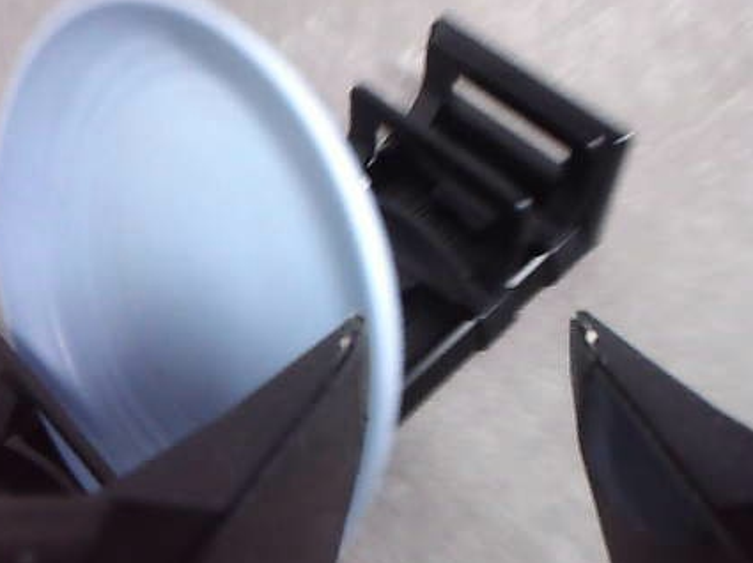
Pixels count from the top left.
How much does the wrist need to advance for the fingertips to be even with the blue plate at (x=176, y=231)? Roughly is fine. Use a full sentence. The gripper's remaining advance to be level with the blue plate at (x=176, y=231) is 142 millimeters.
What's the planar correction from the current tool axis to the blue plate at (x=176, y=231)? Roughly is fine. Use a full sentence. The in-plane displacement from the gripper axis to the blue plate at (x=176, y=231) amounts to 102 millimeters left and 44 millimeters down.
